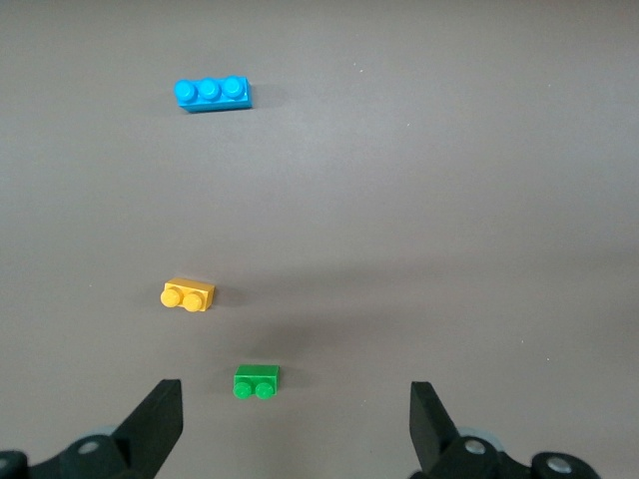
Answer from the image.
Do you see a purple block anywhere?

no

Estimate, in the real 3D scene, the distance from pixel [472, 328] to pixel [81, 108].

67.3 centimetres

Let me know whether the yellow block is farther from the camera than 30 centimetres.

yes

